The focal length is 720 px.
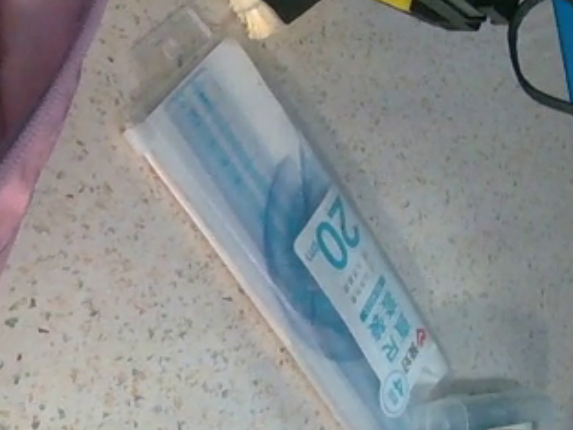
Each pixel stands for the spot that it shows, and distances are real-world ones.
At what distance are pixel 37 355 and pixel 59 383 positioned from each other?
0.01 m

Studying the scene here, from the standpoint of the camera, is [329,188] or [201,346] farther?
[329,188]

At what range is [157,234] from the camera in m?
0.27

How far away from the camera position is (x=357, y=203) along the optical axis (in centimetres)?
36.9

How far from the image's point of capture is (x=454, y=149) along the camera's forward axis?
448 millimetres

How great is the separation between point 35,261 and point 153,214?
0.05 m

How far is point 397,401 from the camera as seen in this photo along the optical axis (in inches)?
14.38

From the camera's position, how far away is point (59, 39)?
182 millimetres

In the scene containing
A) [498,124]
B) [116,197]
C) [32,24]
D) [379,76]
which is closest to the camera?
[32,24]

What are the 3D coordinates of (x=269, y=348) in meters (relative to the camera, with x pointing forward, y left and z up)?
(0.311, 0.008, -0.057)

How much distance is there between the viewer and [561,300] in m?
0.53

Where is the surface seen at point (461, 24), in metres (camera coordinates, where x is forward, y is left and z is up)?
(0.307, -0.072, 0.079)

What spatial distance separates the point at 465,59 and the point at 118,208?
290 mm

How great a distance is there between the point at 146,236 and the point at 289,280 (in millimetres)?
79

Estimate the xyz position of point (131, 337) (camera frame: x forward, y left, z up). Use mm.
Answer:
(259, 57, -45)

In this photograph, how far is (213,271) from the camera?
293 millimetres

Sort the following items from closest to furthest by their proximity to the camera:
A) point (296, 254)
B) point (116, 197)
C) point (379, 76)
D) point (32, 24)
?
point (32, 24) → point (116, 197) → point (296, 254) → point (379, 76)

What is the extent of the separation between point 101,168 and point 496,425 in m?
0.27

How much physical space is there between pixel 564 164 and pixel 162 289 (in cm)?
39.1

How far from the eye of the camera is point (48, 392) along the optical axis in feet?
0.76

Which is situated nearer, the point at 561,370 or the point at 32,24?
the point at 32,24

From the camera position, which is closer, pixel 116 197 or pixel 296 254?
pixel 116 197

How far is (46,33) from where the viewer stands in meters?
0.18
